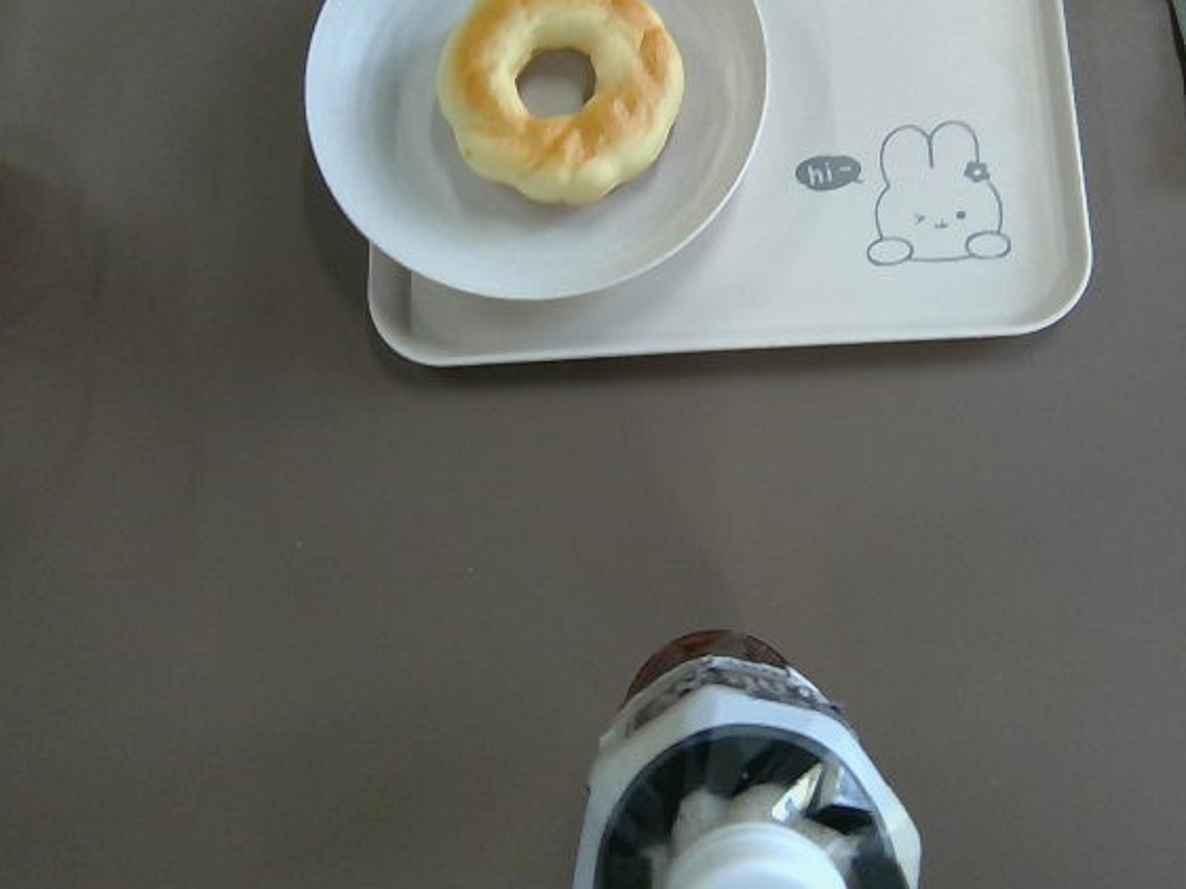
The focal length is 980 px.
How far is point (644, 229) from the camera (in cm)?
42.6
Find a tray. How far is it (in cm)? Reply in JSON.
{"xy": [910, 201], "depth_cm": 42.4}
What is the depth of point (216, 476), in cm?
43.2
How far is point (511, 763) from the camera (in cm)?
39.7
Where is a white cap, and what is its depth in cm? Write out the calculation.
Position in the image: (745, 856)
Opposite edges: (680, 855), (828, 855)
Apparent size = 828 - 680 = 148 px
Actual size ≈ 2.4 cm
Depth = focal length · actual size / apparent size = 980 · 2.4 / 148 = 15.9 cm
